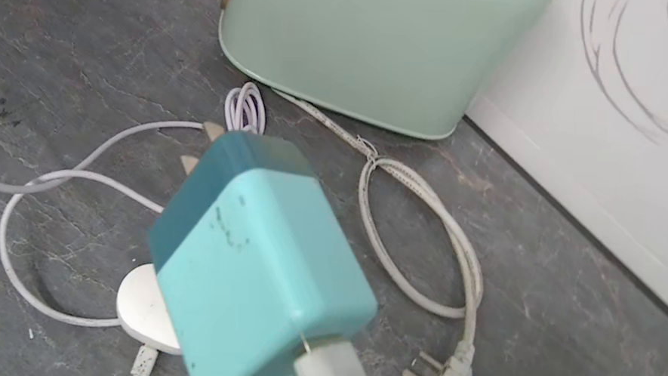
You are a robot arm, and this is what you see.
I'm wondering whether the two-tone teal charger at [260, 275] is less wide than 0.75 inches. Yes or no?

no

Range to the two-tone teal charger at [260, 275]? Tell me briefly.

Estimated at 3.8 inches.

